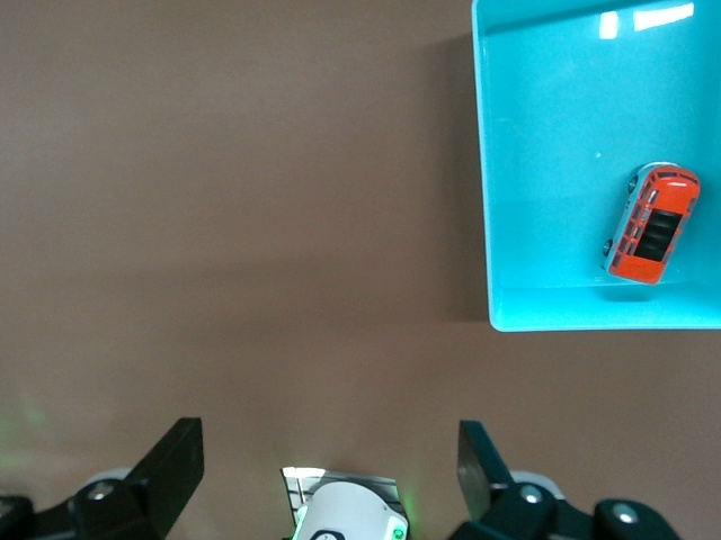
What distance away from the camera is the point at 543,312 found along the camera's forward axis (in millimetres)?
461

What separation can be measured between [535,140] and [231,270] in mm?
438

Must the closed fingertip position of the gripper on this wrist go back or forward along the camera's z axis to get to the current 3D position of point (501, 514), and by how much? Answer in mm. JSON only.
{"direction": "back", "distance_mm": 67}

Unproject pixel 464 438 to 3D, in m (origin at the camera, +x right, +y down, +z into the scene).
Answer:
(0.032, 0.053, 0.139)

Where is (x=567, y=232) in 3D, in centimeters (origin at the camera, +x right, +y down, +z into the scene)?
(23.6, -4.6, 50.1)

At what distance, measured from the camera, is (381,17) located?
48.2 cm

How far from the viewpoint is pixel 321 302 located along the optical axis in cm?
61.4

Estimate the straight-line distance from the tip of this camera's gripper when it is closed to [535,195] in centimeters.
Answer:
42.0

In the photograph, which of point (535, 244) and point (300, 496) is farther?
point (300, 496)

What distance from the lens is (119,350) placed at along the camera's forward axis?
2.445 feet

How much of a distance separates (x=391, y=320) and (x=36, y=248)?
0.61 m

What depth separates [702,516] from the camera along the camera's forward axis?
22.35 inches

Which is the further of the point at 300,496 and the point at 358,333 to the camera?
the point at 300,496

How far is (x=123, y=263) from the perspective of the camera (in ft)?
2.24

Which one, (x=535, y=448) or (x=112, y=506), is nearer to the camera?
(x=112, y=506)

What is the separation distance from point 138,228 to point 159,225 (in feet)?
0.13

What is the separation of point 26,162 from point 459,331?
0.70 meters

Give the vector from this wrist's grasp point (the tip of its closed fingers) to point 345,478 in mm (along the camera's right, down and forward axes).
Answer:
(-19, 280, 547)

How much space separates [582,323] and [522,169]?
0.599ft

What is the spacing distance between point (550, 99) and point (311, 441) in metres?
0.59

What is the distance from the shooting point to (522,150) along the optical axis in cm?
48.6

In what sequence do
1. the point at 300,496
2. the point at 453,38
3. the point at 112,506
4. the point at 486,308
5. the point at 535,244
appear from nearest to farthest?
the point at 112,506, the point at 453,38, the point at 535,244, the point at 486,308, the point at 300,496

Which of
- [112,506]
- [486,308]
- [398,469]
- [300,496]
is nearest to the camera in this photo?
[112,506]

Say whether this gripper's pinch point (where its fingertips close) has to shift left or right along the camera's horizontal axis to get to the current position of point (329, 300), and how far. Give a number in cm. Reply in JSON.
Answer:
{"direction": "left", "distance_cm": 3.6}

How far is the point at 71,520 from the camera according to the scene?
0.317ft

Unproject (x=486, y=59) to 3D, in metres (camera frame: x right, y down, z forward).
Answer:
(0.132, -0.230, 0.467)

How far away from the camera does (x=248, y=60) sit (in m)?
0.54
